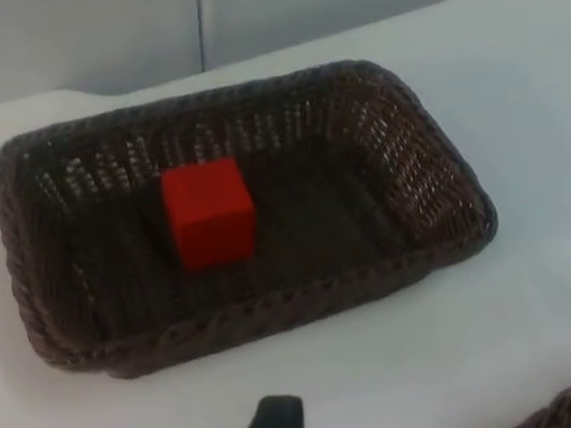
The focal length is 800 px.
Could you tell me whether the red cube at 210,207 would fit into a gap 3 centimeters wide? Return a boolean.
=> false
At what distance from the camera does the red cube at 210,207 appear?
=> 49.7 centimeters
